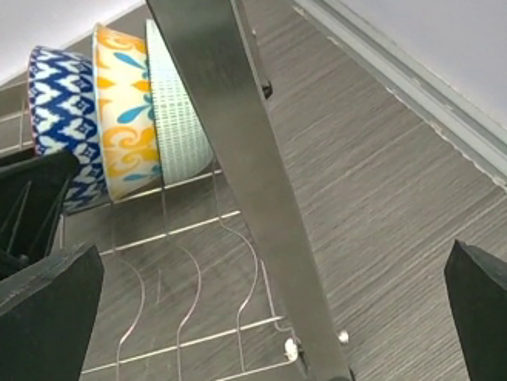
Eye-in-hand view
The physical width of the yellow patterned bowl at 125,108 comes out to 0.033 m.
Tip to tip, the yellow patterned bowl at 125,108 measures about 0.101 m.
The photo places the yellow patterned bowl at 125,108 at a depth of 0.365 m.
